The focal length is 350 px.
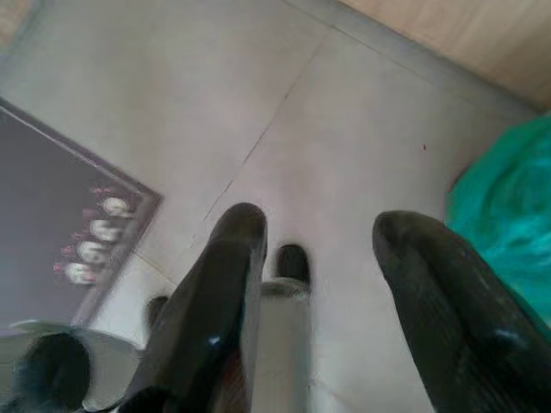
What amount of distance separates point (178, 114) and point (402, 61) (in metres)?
0.439

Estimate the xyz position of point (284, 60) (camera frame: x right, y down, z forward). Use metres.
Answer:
(0.018, -0.272, 0.662)

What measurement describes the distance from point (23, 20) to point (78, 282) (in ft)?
1.873

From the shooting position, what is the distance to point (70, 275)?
2.263ft

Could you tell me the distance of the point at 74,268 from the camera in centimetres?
68.9

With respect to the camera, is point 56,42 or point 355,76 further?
point 56,42

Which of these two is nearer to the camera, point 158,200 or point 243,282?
point 243,282

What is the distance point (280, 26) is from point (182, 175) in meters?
0.348

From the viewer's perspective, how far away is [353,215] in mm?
624

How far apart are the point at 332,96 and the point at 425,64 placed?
17.6 centimetres

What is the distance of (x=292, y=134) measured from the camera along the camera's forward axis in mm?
650

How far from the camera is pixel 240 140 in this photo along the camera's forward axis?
2.178 feet

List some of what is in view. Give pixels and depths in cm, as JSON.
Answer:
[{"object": "green bag", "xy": [508, 224], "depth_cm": 38.5}]

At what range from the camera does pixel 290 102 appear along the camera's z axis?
0.655 m

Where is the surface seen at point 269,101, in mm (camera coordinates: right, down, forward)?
(-10, -191, 660)

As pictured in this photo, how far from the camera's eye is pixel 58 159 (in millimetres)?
716

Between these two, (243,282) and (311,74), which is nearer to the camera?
(243,282)

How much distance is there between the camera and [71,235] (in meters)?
0.696
